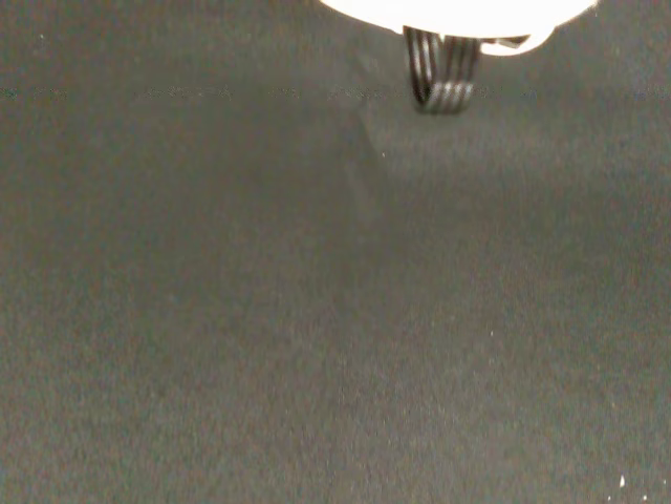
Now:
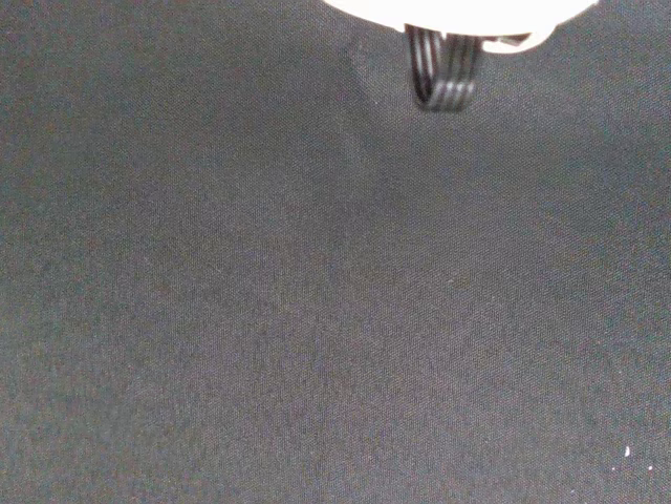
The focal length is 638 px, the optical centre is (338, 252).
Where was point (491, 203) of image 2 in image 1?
[488, 246]
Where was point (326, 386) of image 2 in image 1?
[335, 417]
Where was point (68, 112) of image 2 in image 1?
[105, 163]
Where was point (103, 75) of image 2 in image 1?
[137, 129]
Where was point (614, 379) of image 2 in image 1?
[607, 412]
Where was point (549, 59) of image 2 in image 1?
[540, 116]
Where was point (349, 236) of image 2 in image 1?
[358, 276]
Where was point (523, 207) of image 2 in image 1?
[518, 250]
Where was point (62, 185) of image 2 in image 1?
[97, 228]
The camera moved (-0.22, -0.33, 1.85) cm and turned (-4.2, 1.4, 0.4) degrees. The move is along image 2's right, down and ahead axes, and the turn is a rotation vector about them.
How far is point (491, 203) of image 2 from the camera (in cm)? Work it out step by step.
Same point in image 1: (488, 246)
Lens distortion: small
Corrected for the turn = (488, 246) rotated by (4.2, -1.4, -0.4) degrees = (472, 198)
Parallax in x = 472 - 491 = -19 px
Pixels from centre = 472 - 338 = 134 px
Depth = (focal length × move right - pixels from centre × move ahead) / parallax = (638 × (-0.22) - 134 × 1.85) / (-19) = (-140.36 - 247.9) / (-19) = -388.26 / (-19) = 20.4 cm
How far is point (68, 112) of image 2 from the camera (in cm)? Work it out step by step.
Same point in image 1: (105, 163)
Lens distortion: small
Corrected for the turn = (105, 163) rotated by (4.2, -1.4, -0.4) degrees = (83, 115)
Parallax in x = 83 - 68 = 15 px
Pixels from centre = 83 - 338 = -255 px
Depth = (focal length × move right - pixels from centre × move ahead) / parallax = (638 × (-0.22) - (-255) × 1.85) / 15 = (-140.36 - (-471.75)) / 15 = 331.39 / 15 = 22.1 cm
